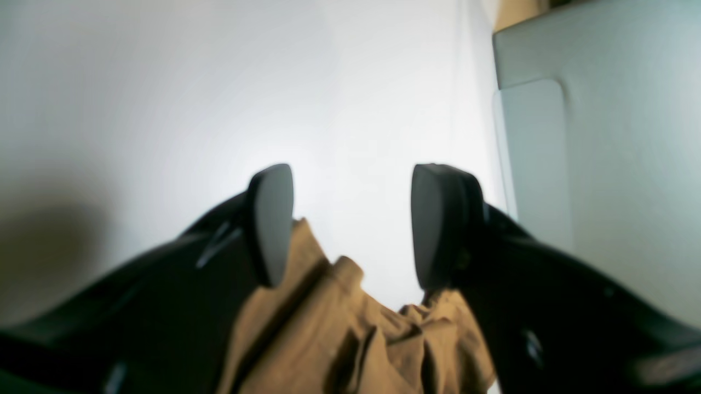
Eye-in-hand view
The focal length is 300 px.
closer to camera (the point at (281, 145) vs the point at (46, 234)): point at (46, 234)
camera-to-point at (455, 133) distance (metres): 0.415
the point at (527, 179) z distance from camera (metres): 0.660
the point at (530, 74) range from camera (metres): 0.583
